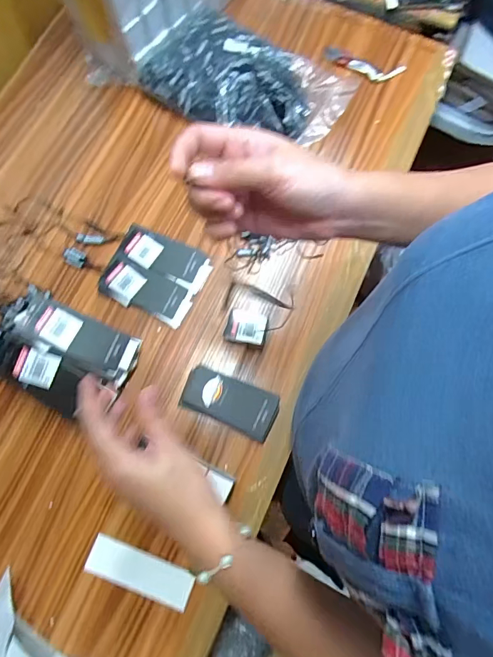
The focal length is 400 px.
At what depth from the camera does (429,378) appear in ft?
0.68

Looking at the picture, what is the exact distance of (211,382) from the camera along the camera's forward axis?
49.6 centimetres

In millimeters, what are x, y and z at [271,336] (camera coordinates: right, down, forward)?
(33, 11, 516)

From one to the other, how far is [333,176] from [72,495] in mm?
456

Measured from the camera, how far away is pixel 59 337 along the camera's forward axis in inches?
17.89

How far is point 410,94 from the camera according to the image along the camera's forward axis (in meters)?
0.63

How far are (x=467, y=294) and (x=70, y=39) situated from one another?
0.69 m

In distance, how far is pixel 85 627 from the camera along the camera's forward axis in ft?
1.45

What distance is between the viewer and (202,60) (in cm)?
56.6

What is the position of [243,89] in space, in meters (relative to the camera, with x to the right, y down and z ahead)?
(-0.004, -0.340, 0.567)

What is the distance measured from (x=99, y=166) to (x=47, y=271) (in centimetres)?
16.8

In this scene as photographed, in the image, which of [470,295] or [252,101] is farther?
[252,101]

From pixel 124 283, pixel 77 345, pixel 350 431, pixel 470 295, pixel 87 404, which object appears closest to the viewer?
pixel 470 295

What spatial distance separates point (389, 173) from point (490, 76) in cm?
105.2

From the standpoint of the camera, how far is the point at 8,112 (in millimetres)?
601

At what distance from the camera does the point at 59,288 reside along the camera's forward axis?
0.53 meters

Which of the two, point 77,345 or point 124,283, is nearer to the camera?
point 77,345

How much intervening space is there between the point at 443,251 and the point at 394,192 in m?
0.07

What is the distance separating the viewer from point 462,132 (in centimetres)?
117.9

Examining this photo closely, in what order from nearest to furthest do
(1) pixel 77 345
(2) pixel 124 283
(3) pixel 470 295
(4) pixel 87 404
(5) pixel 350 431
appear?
(3) pixel 470 295, (5) pixel 350 431, (4) pixel 87 404, (1) pixel 77 345, (2) pixel 124 283

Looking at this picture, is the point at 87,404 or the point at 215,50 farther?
the point at 215,50

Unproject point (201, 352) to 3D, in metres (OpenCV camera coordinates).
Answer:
(-0.057, 0.031, 0.512)

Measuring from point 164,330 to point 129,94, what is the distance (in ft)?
1.19
